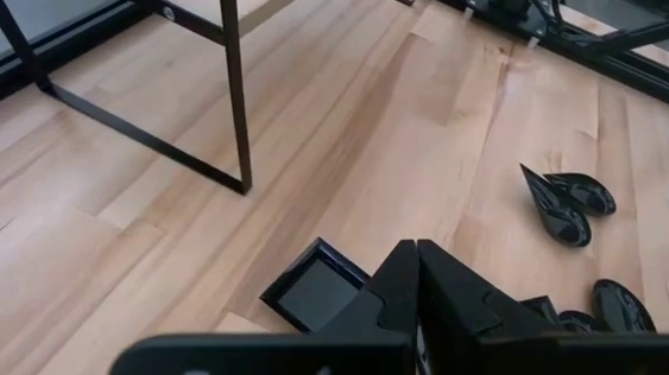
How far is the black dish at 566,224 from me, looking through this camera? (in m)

0.363m

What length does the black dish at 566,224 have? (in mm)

83mm

